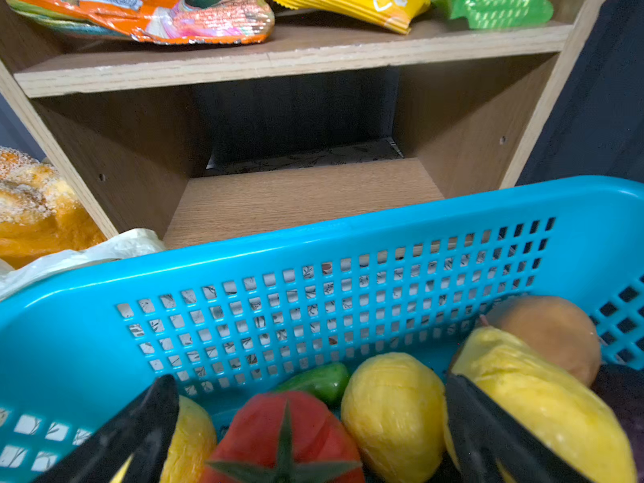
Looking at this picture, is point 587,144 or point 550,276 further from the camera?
point 587,144

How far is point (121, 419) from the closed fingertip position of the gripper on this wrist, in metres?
0.06

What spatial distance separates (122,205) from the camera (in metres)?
0.21

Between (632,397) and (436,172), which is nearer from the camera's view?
(632,397)

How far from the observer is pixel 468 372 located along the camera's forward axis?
12.3cm

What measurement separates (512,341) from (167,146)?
13.02 inches

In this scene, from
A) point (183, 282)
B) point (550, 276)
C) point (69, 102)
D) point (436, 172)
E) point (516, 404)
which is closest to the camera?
point (516, 404)

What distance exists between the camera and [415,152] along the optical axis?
361 millimetres

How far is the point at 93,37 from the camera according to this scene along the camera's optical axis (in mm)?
147

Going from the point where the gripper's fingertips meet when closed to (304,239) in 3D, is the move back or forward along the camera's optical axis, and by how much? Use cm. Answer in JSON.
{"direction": "forward", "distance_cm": 4.5}

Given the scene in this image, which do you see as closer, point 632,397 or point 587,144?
point 632,397

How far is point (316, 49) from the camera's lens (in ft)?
0.47

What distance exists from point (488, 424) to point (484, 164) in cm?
20.9

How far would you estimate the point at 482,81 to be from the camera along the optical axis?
21.9cm

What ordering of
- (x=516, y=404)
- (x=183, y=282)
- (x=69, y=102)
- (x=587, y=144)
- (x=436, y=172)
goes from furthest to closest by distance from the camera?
(x=436, y=172), (x=587, y=144), (x=69, y=102), (x=183, y=282), (x=516, y=404)

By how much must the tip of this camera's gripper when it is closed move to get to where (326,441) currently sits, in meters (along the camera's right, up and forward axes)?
(0.006, -0.030, 0.020)

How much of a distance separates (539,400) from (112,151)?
287 millimetres

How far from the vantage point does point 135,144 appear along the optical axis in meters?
0.23

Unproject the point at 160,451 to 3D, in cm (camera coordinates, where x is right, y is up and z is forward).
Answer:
(-5.0, -6.0, 8.3)

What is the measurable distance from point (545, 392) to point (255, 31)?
0.21m

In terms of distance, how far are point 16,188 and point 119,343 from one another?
0.551 feet

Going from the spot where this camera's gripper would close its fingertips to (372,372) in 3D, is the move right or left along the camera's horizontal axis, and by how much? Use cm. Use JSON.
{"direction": "right", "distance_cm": 3.0}

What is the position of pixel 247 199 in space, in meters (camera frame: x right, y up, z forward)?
(-0.087, 0.046, 0.310)

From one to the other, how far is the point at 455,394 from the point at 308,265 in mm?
84

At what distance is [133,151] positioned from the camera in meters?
0.23

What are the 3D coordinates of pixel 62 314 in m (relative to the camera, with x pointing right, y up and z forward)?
(-0.122, -0.032, 0.124)

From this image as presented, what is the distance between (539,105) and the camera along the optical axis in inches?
6.87
